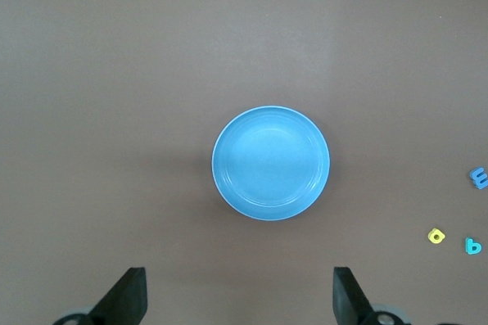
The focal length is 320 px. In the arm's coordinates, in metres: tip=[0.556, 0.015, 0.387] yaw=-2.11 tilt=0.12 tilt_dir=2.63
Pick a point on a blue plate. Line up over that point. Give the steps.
Blue plate: pixel (271, 162)
Going straight down, the gripper lands at: (253, 143)
Offset right in the image ≈ 0.030 m
Offset up in the image ≈ -0.033 m
Image right, in the arm's axes = (cos(yaw), sin(yaw)) = (cos(-2.11), sin(-2.11)) = (-0.513, -0.858)
Image up, in the arm's axes = (-sin(yaw), cos(yaw)) = (0.858, -0.513)
Move = offset right * image right + offset up * image up = 0.030 * (-0.513, -0.858) + (-0.033) * (0.858, -0.513) = (-0.044, -0.009) m
Goal = tip + move = (0.556, 0.015) + (-0.044, -0.009) = (0.512, 0.006) m
Distance to move = sqrt((-0.044)^2 + (-0.009)^2) = 0.045 m
Already lined up (within 0.02 m)? 0.045 >= 0.02, so no
